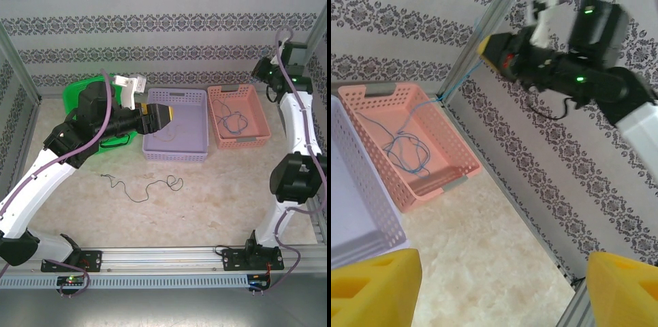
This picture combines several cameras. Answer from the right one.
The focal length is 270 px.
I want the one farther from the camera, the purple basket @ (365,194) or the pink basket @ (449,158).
the pink basket
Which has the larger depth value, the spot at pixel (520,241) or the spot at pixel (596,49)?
the spot at pixel (520,241)
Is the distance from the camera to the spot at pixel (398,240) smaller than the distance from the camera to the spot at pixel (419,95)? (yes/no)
yes
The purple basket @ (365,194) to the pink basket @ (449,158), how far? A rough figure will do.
approx. 24 centimeters
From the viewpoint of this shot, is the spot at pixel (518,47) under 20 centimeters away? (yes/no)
no
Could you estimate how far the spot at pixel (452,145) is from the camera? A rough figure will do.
approx. 69 centimeters
